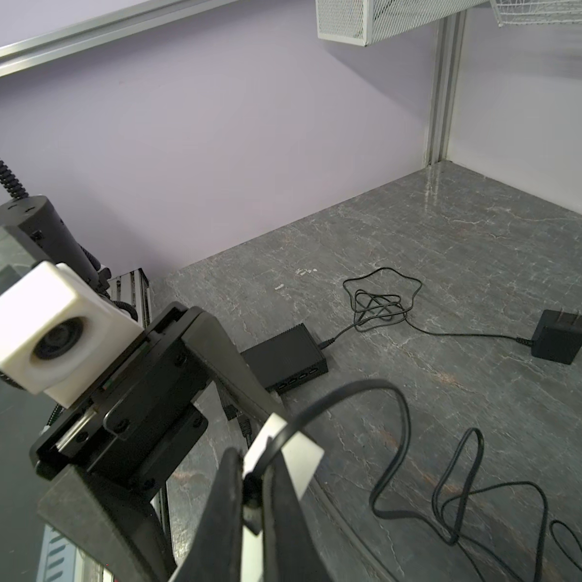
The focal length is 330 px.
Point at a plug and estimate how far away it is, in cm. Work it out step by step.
Pixel: (559, 336)
Endpoints: (554, 361), (565, 313)
Apparent size = √((565 - 554)² + (361 - 313)²) = 49 px
True size ≈ 5.3 cm
Distance from the camera = focal length · true size / apparent size = 330 · 5.3 / 49 = 35.7 cm
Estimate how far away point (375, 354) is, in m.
0.426
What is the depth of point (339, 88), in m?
0.642
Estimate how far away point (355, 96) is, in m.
0.660
